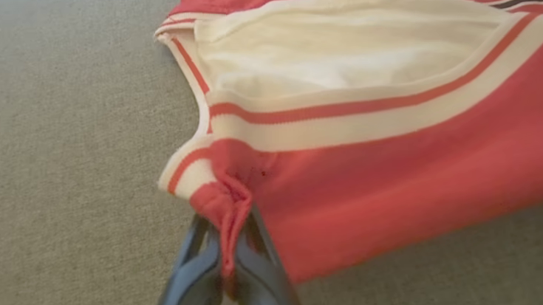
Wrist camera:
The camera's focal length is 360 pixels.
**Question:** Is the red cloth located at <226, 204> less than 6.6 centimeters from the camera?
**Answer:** no

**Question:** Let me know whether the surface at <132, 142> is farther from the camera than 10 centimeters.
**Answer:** yes

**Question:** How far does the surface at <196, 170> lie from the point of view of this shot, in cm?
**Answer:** Somewhere near 10.0 centimeters.

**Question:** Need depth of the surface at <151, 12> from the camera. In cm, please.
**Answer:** I'd say 23.2 centimeters.

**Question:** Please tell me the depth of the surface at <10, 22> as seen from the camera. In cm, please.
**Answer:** The surface at <10, 22> sits about 26.9 centimeters away.

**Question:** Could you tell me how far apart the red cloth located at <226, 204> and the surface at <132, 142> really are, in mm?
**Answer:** 95 millimeters or so.

